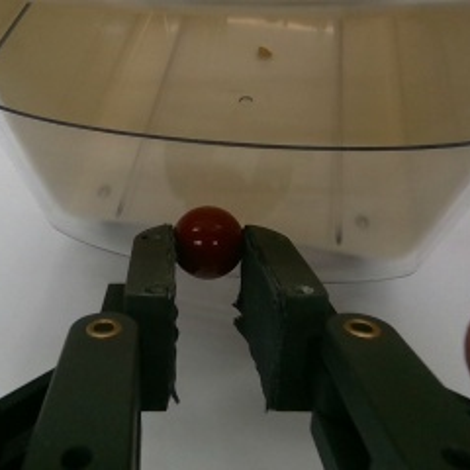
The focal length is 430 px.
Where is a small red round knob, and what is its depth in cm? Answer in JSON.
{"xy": [206, 239], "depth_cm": 9.6}
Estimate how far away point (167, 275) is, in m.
0.080
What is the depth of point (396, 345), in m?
0.066
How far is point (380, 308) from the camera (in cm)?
14.5
